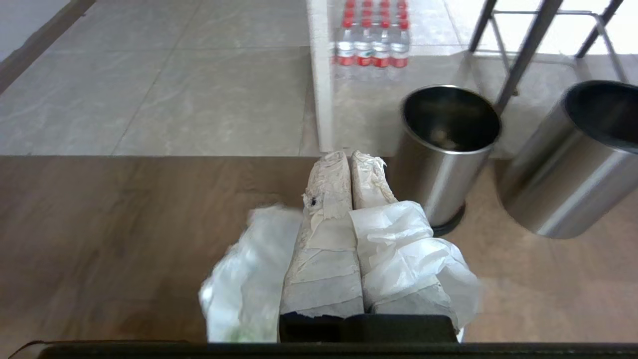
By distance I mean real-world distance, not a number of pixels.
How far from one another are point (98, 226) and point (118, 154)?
0.265 m

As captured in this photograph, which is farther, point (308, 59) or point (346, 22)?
point (308, 59)

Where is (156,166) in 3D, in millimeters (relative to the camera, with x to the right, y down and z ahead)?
(-503, -49, 995)

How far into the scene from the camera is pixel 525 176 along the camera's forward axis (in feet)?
2.510

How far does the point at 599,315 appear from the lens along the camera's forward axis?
68.2 cm

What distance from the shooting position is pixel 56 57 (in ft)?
4.630

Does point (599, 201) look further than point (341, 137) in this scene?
No

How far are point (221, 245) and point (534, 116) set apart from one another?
3.494ft

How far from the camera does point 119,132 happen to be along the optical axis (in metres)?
1.096

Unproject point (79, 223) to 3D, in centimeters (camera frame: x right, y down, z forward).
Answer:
(-66.4, 11.4, 88.6)

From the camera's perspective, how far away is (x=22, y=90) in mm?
1267

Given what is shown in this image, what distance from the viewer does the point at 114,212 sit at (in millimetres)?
904

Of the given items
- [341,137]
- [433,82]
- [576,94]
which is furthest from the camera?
[433,82]

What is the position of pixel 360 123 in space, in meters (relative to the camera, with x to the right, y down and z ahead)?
(0.136, -0.193, 1.058)

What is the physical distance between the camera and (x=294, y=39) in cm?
140.1

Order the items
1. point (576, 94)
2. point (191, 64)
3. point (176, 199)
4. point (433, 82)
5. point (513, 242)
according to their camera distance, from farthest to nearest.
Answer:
point (191, 64), point (433, 82), point (176, 199), point (513, 242), point (576, 94)

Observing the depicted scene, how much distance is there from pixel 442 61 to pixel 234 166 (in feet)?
2.958

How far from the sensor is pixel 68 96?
1235 mm

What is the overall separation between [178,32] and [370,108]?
40.22 inches

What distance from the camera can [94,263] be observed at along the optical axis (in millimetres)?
815

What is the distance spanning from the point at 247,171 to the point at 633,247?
101.6 centimetres

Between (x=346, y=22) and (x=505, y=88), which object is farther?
(x=346, y=22)

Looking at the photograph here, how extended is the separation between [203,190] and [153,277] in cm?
26.8
